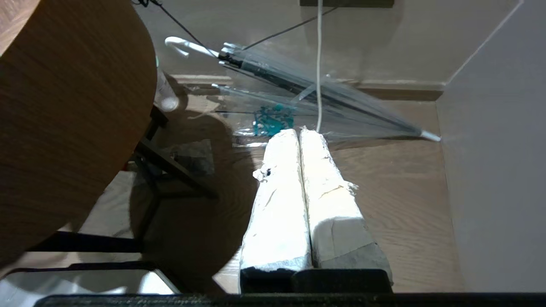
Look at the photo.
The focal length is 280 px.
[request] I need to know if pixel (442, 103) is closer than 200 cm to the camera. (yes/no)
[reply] yes
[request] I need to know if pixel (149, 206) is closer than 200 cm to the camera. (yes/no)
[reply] yes
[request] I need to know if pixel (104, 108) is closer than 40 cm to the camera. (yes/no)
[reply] yes
